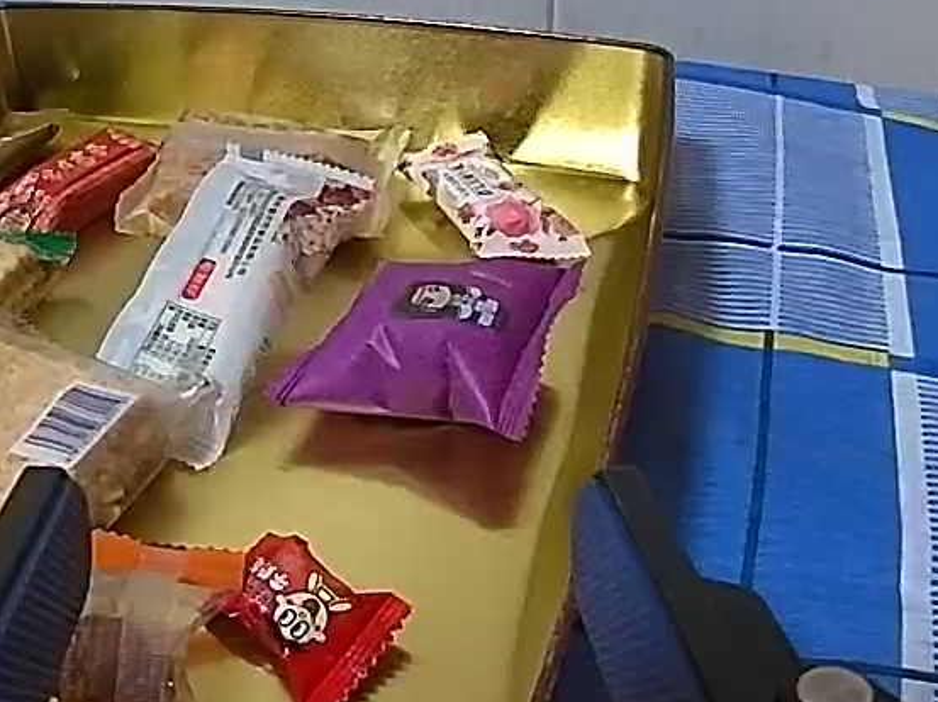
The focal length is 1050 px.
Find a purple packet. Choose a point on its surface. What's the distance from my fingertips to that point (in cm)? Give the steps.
Where the fingertips would meet: pixel (335, 491), depth ≈ 12.9 cm
Purple packet: pixel (429, 345), depth ≈ 23.7 cm
Forward = object depth - fingertip depth = 23.7 - 12.9 = 10.8 cm
Right of the fingertips ≈ 2.2 cm
Down from the fingertips ≈ -0.4 cm
Straight-line distance = sqrt(forward^2 + right^2 + down^2) = sqrt(10.8^2 + 2.2^2 + (-0.4)^2) = 11.0 cm
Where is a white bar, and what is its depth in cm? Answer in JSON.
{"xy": [234, 277], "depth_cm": 27.5}
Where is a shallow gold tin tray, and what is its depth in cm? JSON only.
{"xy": [319, 65], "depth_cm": 38.0}
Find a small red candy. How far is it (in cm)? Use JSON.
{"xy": [311, 619], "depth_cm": 19.2}
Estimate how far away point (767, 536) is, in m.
0.22
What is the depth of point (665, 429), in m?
0.25
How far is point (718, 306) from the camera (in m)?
0.29
